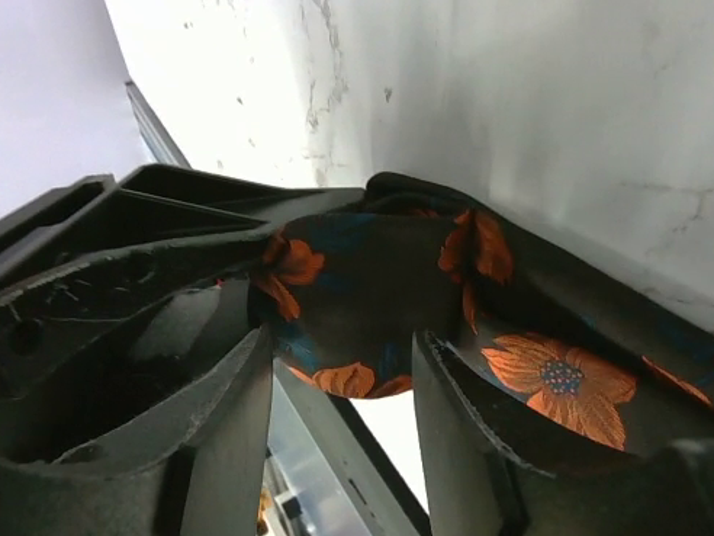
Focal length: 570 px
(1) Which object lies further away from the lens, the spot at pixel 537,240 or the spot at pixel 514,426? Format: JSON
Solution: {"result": "spot at pixel 537,240"}
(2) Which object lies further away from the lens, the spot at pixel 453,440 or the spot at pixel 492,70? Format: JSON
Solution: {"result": "spot at pixel 492,70"}
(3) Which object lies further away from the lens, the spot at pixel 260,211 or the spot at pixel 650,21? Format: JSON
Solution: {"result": "spot at pixel 260,211"}
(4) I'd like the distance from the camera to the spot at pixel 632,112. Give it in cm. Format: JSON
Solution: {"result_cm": 10.3}
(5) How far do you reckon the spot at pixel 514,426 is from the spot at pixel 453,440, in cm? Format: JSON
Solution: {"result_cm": 0.9}
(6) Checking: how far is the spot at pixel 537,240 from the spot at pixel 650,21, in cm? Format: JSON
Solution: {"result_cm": 5.8}
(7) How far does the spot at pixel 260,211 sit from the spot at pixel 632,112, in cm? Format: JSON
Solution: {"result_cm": 12.0}
